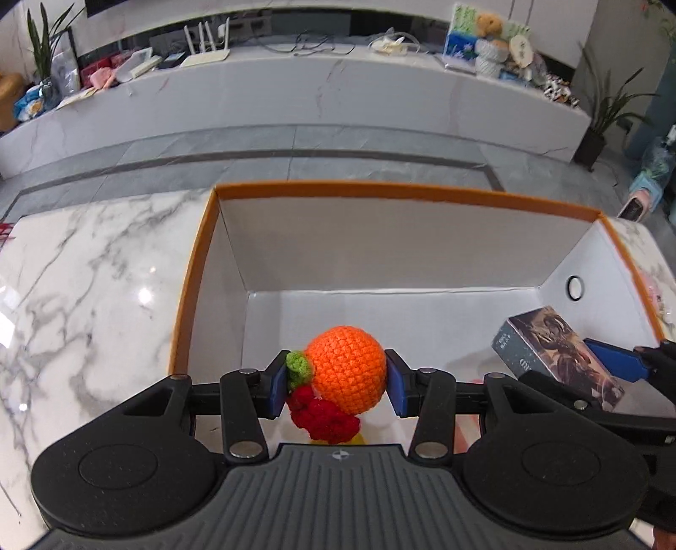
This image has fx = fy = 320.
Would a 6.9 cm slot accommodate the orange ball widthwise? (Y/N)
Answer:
Y
